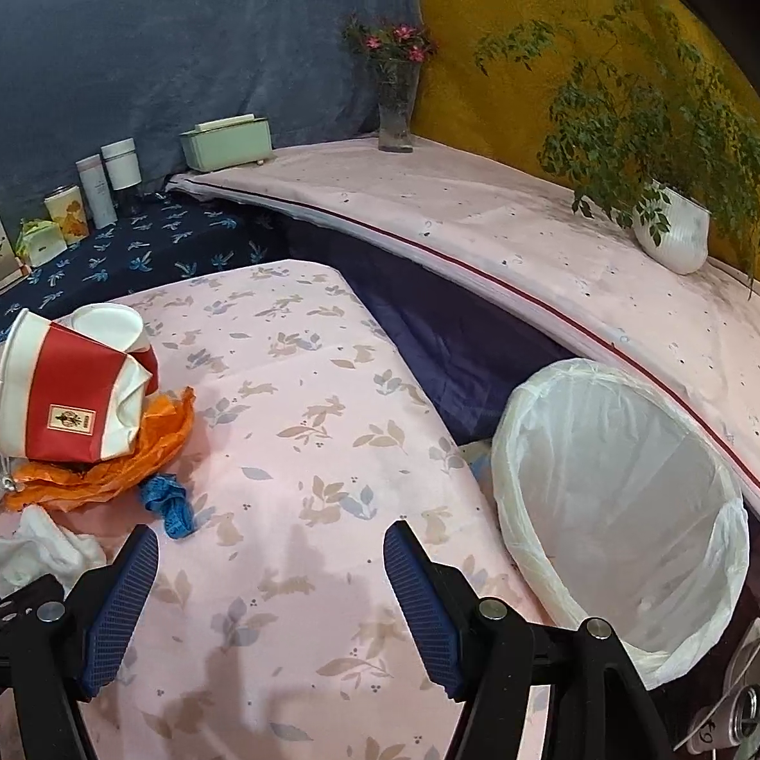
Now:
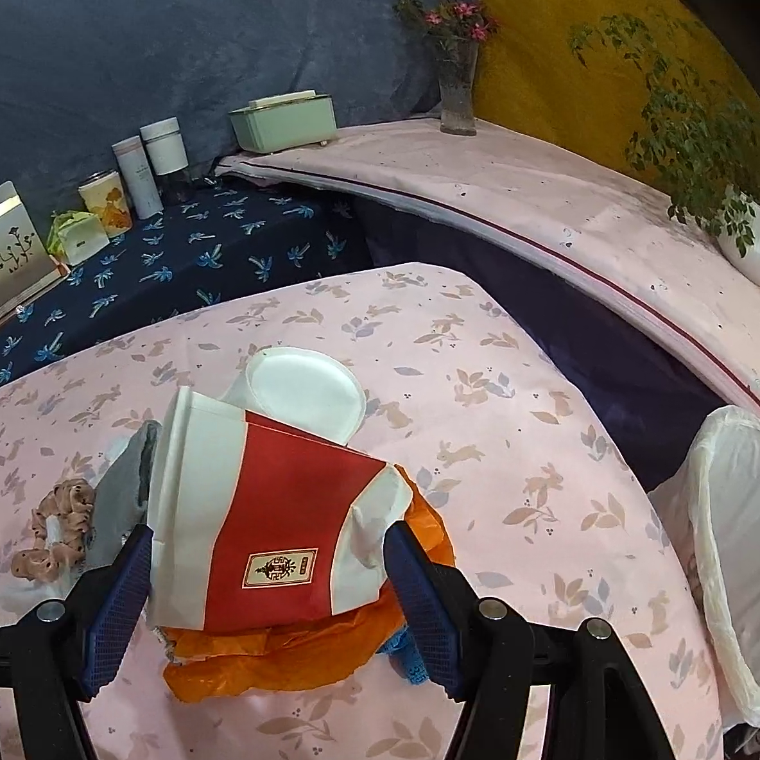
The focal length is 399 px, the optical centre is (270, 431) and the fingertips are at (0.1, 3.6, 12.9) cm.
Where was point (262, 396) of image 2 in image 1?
[77, 325]
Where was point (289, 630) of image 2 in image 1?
[82, 471]
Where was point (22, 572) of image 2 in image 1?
out of view
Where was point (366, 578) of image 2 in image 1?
[122, 435]
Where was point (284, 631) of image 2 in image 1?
[80, 472]
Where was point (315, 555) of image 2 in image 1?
[93, 416]
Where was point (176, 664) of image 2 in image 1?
[17, 489]
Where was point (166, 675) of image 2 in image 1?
[10, 498]
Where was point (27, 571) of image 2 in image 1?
out of view
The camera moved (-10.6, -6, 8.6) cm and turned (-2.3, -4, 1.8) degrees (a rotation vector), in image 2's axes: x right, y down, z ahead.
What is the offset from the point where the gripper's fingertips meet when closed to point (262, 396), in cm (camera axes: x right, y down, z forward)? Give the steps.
Same point in image 1: (77, 325)
Lens distortion: too large to triangulate
Depth by eye ≈ 14.6 cm
Right of the camera = (x − centre x) × depth / focal length = (262 − 270) × 14.6 / 399 = -0.3 cm
Down from the camera = (y − centre y) × depth / focal length = (396 − 431) × 14.6 / 399 = -1.3 cm
Offset = (right, down, depth) − fingertips = (-0.3, -1.3, 14.6) − (0.1, 3.6, 12.9) = (-0.4, -4.9, 1.7) cm
Is that point where the fingertips would close? no
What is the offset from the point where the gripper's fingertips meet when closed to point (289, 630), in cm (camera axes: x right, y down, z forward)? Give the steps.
Same point in image 1: (82, 471)
Lens distortion: too large to triangulate
Depth by eye ≈ 14.3 cm
Right of the camera ≈ 0.7 cm
Down from the camera ≈ 7.9 cm
Offset = (right, down, depth) − fingertips = (0.7, 7.9, 14.3) − (0.1, 3.6, 12.9) = (0.6, 4.3, 1.4) cm
Is that point where the fingertips would close? no
